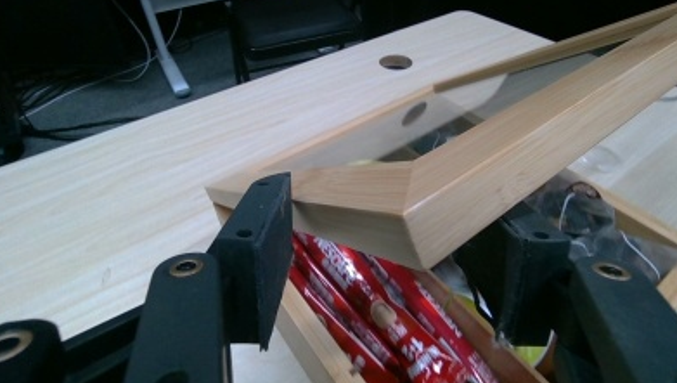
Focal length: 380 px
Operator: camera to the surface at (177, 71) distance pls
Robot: 1.802m
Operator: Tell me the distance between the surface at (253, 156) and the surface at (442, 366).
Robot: 0.301m
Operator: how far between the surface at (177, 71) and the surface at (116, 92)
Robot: 0.287m
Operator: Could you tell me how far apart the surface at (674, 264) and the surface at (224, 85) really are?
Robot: 1.813m
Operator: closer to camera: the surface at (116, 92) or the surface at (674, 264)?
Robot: the surface at (674, 264)
